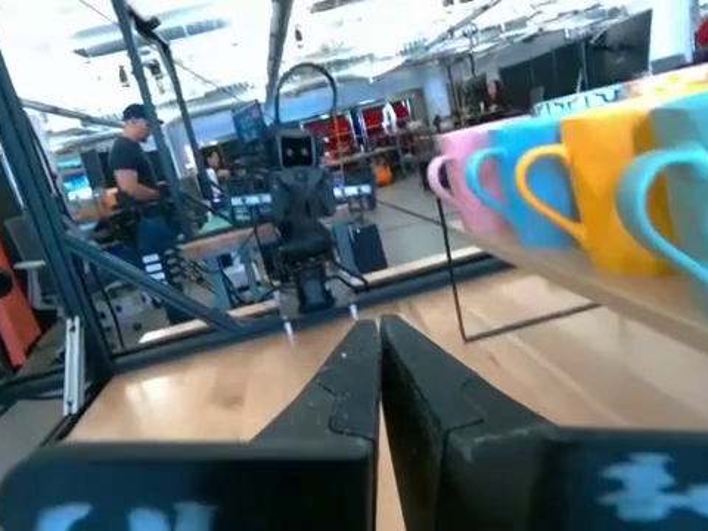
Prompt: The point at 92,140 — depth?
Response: 4.422 m

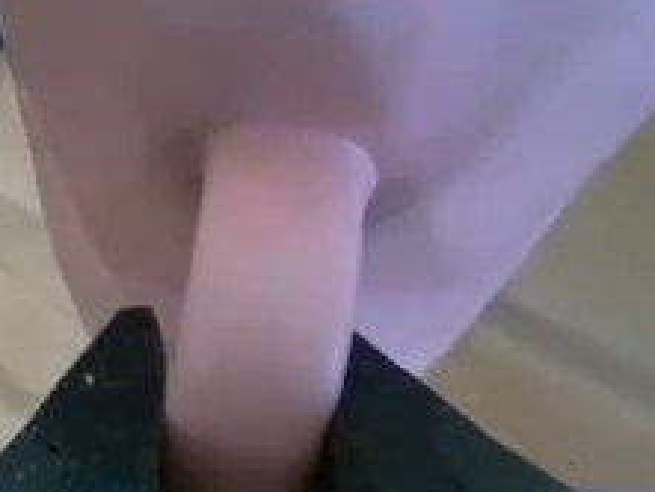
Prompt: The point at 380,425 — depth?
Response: 0.079 m

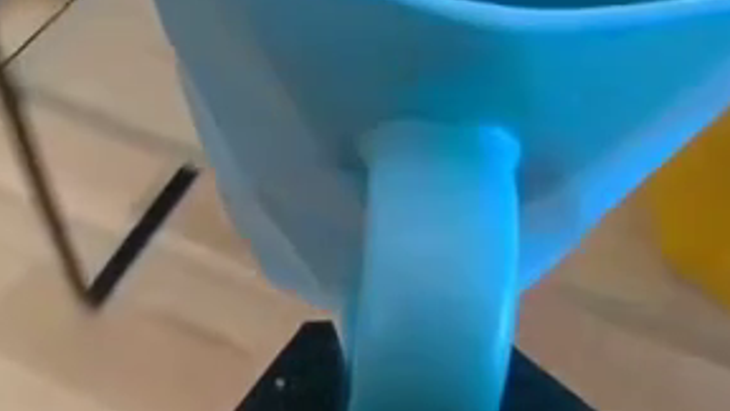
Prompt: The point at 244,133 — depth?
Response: 0.101 m

